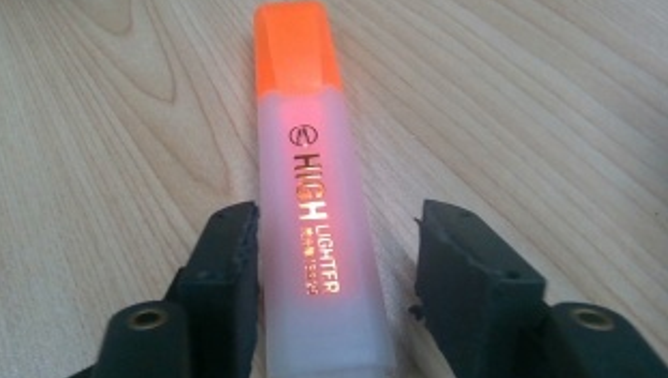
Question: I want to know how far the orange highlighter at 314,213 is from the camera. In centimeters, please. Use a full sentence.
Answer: The estimated depth of the orange highlighter at 314,213 from the camera is 10.6 centimeters.

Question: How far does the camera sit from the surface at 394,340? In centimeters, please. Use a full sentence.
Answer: The camera sees the surface at 394,340 at a depth of 10.4 centimeters.

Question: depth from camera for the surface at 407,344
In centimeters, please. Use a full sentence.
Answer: Measured from the camera, the surface at 407,344 is 10.3 centimeters away.

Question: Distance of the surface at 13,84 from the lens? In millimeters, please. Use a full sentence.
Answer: The z-distance from the camera to the surface at 13,84 is 148 millimeters.

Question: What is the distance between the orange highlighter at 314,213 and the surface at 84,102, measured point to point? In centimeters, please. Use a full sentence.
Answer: From the orange highlighter at 314,213 to the surface at 84,102 it is 9.0 centimeters.

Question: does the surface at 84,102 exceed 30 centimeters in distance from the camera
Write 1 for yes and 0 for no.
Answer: 0

